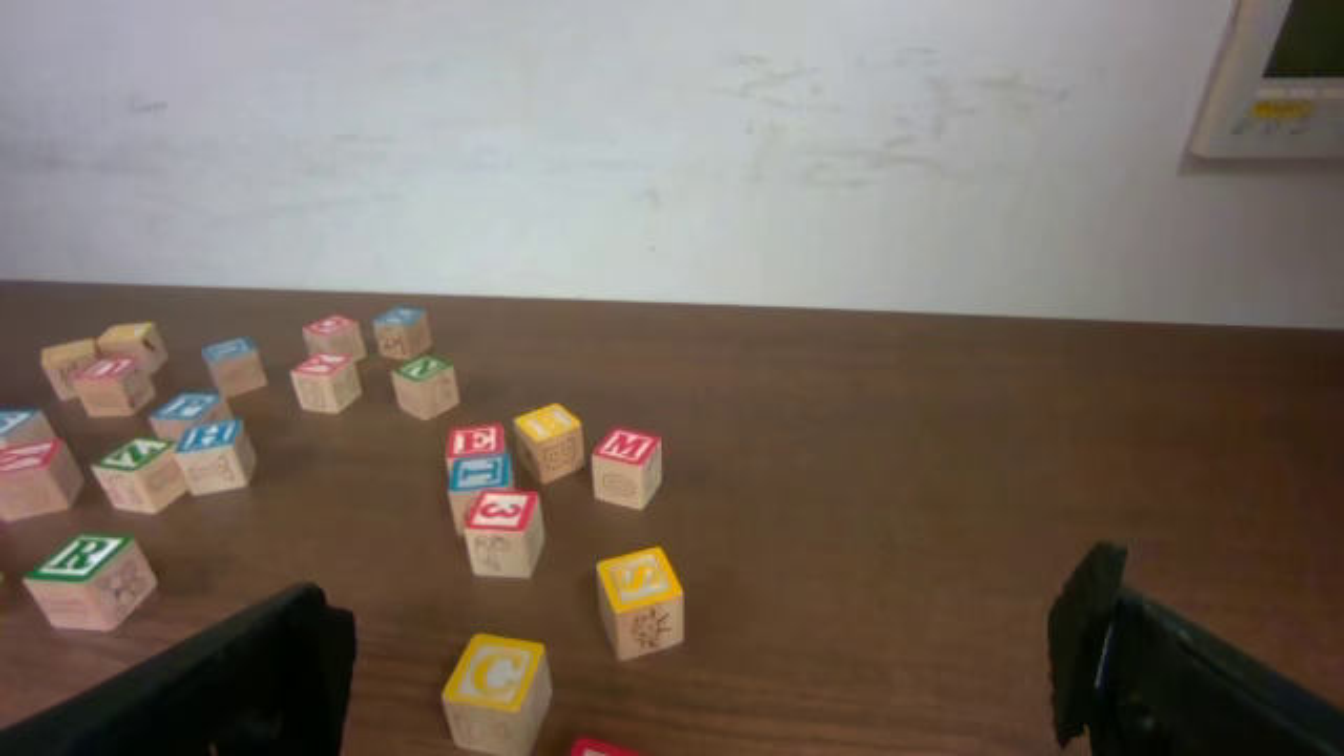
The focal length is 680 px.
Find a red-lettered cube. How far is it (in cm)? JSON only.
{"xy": [38, 471], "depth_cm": 36.9}
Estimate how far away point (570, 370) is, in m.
0.522
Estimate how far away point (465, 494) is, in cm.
34.6
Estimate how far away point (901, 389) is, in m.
0.493
